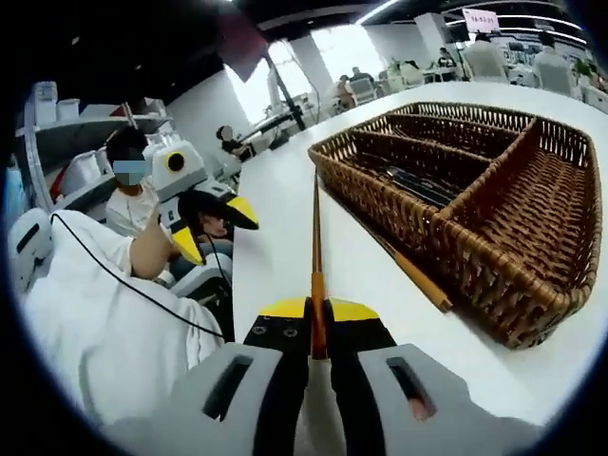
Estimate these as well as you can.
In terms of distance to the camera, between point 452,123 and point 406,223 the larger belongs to point 452,123.
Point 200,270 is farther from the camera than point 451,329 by 0.332 m.
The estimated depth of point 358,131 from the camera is 0.288 m.
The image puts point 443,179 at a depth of 0.170 m.
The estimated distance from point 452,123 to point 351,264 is 0.216 m.
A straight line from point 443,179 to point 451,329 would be 0.142 m long.
